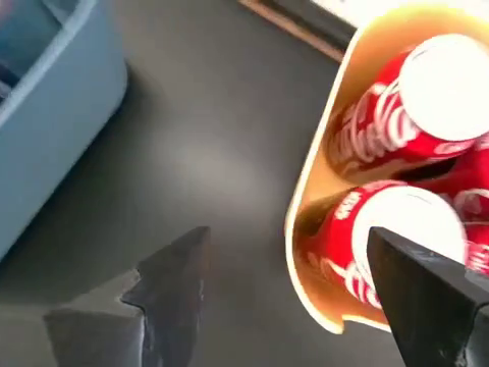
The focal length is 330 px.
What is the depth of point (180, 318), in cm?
7.9
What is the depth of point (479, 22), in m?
0.168
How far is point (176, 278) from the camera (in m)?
0.075
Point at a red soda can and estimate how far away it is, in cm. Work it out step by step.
Pixel: (432, 105)
Edges: (389, 63), (437, 159)
Span in the image = √((437 - 389)² + (159 - 63)²) = 107 px
Real span ≈ 5.5 cm
Depth = focal length · real span / span in the image = 330 · 5.5 / 107 = 17.0 cm
